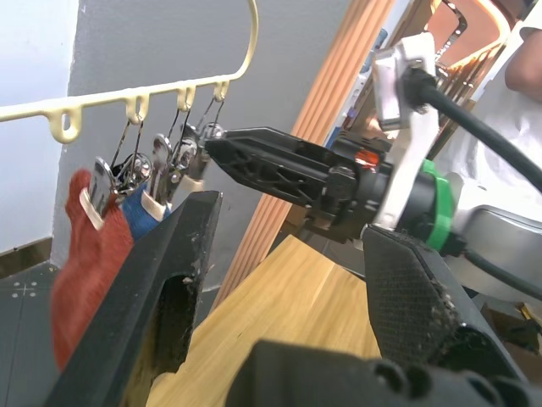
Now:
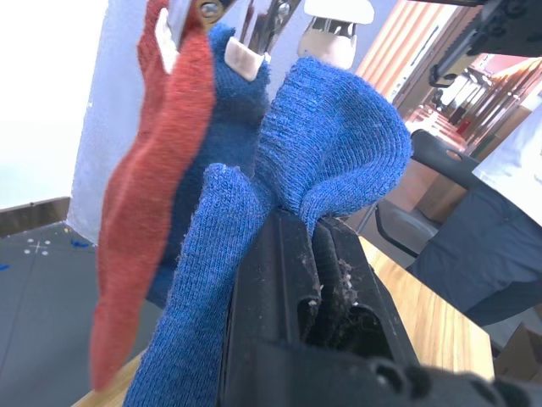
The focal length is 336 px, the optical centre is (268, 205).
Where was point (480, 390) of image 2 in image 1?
on the gripper
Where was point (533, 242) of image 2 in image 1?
hidden
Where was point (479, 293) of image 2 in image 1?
hidden
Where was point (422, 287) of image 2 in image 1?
hidden
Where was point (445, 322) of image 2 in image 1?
hidden
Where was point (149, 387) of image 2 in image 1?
on the gripper
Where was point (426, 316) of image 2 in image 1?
hidden
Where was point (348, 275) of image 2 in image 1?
on the gripper
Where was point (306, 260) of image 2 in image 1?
on the gripper
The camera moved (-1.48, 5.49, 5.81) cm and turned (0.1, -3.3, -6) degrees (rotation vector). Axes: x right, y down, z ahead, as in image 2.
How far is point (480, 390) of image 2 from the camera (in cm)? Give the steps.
Same point in image 1: it moves with the camera, so can't triangulate
Estimated depth ≈ 4.5 cm
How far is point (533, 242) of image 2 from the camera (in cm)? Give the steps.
Same point in image 1: hidden, so can't triangulate
Estimated depth ≈ 80.9 cm
